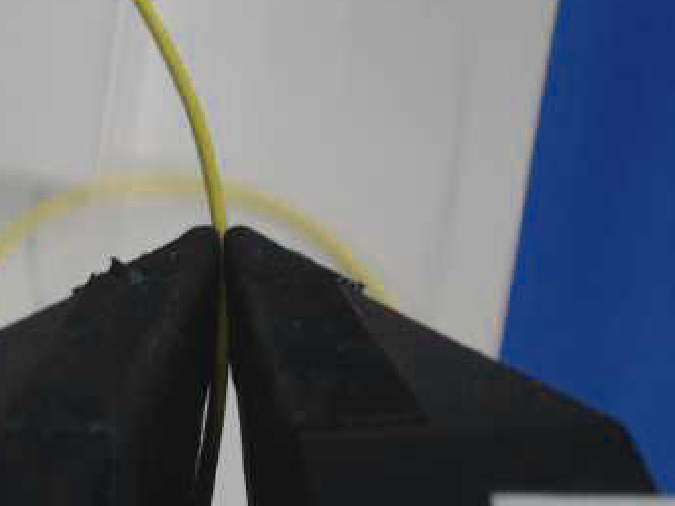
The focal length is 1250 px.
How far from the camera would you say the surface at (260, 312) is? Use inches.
4.6 in

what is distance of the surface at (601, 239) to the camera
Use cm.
27.7 cm

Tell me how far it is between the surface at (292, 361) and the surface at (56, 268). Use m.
0.167 m

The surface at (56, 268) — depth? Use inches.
10.1 in

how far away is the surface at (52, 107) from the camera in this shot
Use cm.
23.5 cm

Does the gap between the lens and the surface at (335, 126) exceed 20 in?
nope

